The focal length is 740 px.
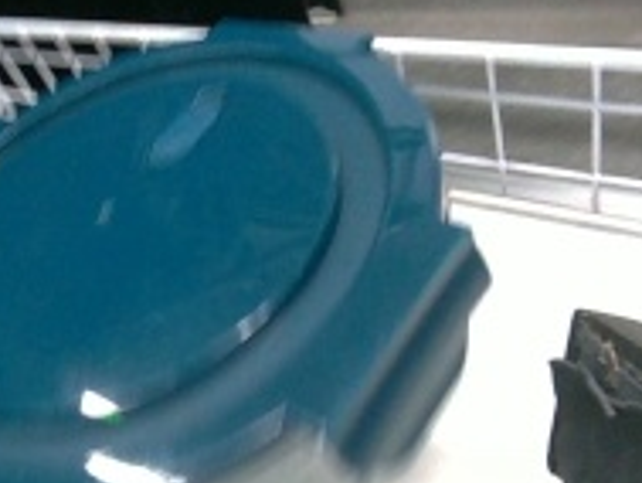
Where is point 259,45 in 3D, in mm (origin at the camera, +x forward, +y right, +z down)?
(209, -18, -54)

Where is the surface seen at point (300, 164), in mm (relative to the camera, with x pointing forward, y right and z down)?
(173, -5, -17)

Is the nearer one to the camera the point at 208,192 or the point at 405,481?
the point at 208,192

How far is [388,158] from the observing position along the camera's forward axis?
0.164 m

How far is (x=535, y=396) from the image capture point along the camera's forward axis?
39.6 cm

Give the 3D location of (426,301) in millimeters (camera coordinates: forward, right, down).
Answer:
(137, 18, 11)

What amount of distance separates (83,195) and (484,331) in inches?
11.36

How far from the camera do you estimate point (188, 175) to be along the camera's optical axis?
0.184 m

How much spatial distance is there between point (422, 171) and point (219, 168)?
0.051 m

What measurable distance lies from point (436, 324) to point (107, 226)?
88 millimetres

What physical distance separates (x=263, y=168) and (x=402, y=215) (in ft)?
0.130

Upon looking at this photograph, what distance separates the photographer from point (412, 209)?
0.503 ft

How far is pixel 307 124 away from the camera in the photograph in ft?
0.594

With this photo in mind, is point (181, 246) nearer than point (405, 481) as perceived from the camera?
Yes

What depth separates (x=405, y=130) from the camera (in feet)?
0.550

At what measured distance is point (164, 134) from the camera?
19.7 centimetres

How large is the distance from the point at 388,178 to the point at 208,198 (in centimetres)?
4.3

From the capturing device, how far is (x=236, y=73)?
203 millimetres

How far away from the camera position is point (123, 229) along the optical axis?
179 mm

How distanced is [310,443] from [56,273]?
8.6cm
